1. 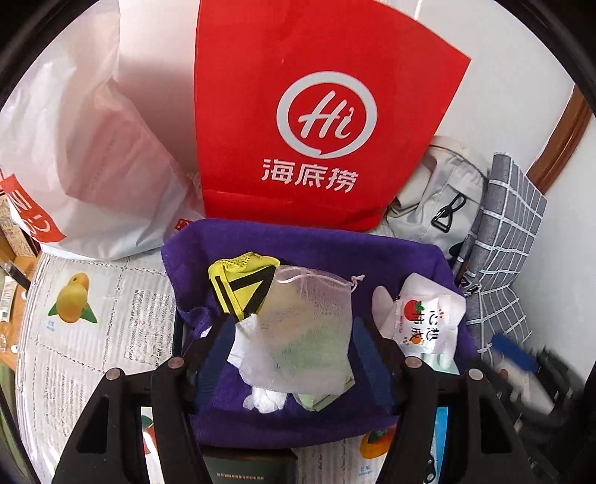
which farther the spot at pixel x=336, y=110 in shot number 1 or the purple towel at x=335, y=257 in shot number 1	purple towel at x=335, y=257 in shot number 1
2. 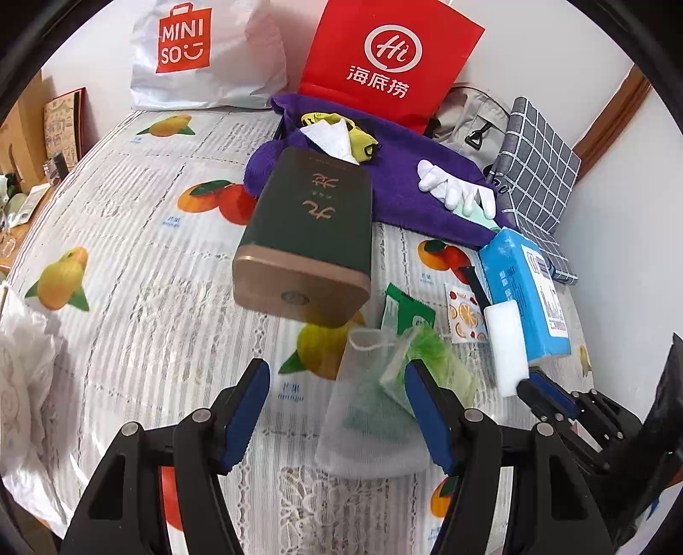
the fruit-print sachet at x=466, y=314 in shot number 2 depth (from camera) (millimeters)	245
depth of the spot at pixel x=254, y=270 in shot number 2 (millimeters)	136
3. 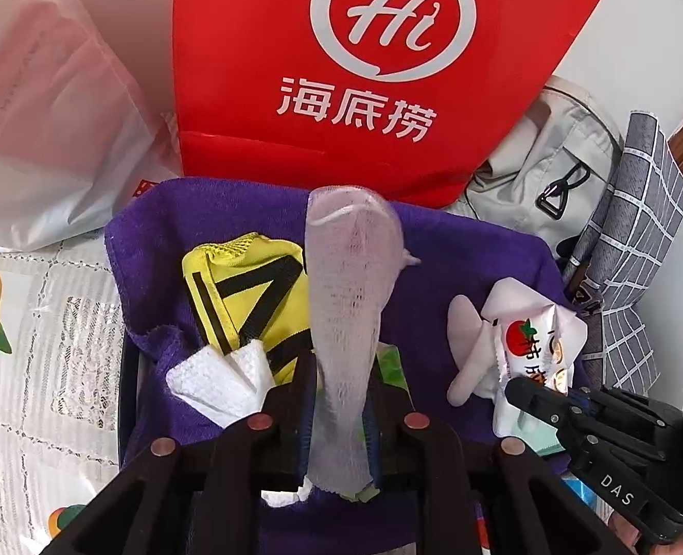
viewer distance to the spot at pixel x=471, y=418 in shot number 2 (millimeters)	71
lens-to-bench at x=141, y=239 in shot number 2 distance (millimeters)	171
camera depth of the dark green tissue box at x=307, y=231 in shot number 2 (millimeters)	147
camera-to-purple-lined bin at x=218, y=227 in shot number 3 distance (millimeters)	183
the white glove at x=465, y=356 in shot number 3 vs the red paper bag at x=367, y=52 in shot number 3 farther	white glove
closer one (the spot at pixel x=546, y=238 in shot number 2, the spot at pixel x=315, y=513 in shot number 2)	spot at pixel x=315, y=513 in shot number 2
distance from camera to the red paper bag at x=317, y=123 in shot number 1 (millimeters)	167
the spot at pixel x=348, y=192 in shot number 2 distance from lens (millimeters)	175
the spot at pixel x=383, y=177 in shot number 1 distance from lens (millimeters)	220
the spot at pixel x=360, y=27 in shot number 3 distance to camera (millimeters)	122
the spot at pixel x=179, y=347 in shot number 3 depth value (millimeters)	145
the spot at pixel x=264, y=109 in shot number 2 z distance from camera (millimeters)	316
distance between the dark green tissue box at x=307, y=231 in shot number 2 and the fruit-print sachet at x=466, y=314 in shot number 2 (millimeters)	186
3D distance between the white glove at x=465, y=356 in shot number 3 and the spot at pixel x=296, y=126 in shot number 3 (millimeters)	186
